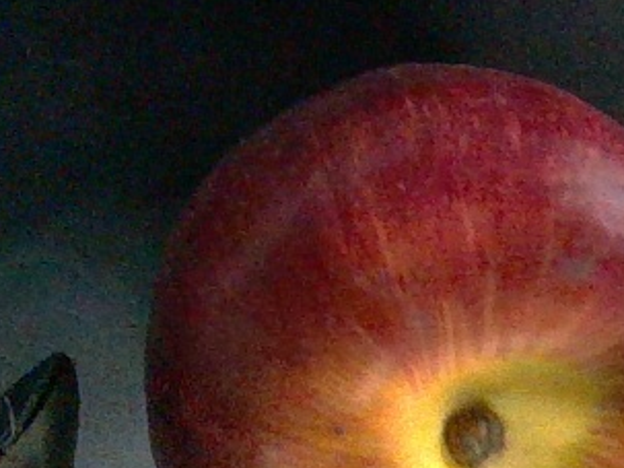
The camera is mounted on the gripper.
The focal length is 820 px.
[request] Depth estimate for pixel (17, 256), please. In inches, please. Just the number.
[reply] 5.6
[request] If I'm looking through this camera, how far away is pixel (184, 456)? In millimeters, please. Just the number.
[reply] 86
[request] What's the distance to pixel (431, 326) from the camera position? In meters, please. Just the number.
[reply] 0.079
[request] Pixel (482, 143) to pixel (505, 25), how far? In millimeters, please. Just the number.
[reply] 81
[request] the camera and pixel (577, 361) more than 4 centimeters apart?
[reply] yes
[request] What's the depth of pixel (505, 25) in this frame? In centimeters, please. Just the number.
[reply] 15.3
